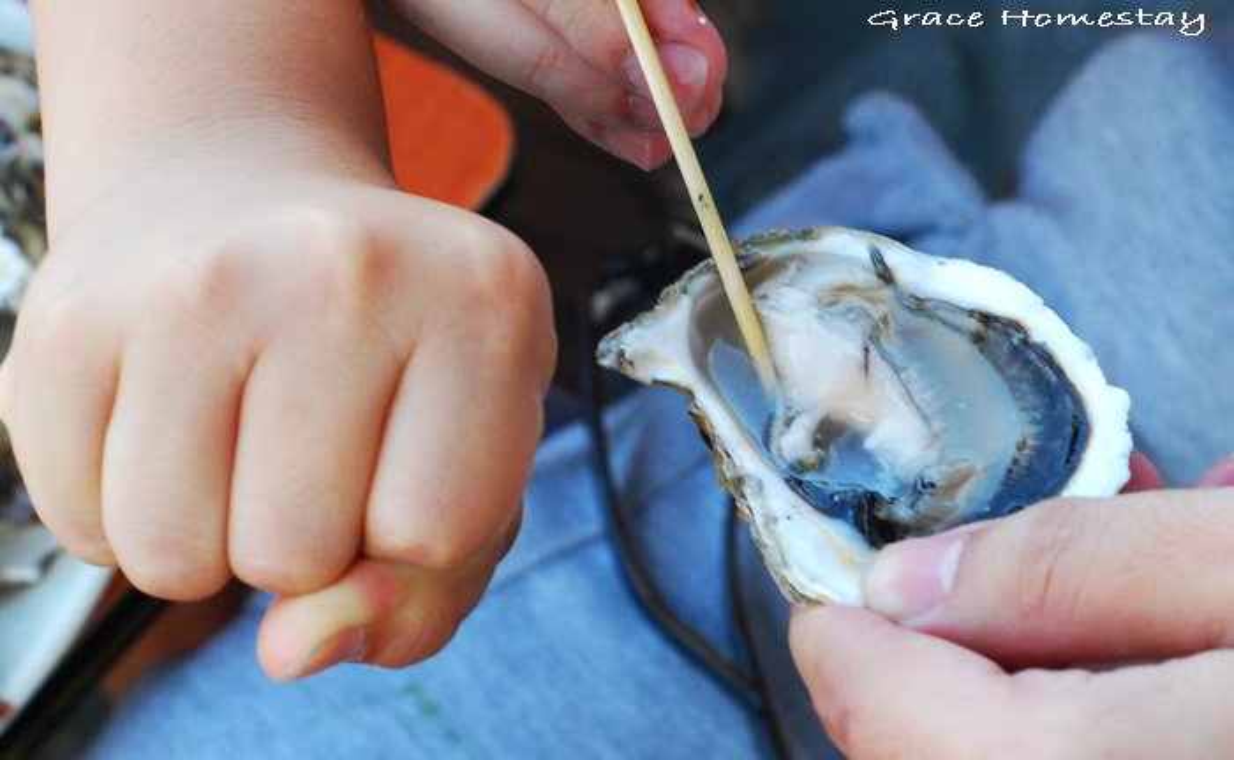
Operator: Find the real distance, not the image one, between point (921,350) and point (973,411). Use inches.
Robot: 0.5 inches
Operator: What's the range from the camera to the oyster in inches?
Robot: 10.8 inches
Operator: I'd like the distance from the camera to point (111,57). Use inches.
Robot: 10.4 inches
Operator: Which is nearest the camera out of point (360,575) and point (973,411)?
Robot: point (360,575)
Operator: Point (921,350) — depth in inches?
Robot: 11.0 inches
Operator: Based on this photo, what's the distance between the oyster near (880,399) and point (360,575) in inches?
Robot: 3.6 inches
